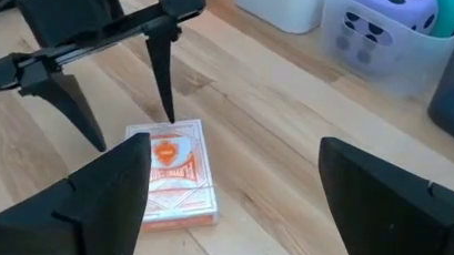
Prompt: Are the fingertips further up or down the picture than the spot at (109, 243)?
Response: Up.

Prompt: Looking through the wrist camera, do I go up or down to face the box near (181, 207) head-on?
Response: Down.

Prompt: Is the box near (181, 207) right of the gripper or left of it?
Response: Left.

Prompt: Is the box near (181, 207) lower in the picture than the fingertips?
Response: Yes.

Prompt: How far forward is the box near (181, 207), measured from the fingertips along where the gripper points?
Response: 11.7cm.

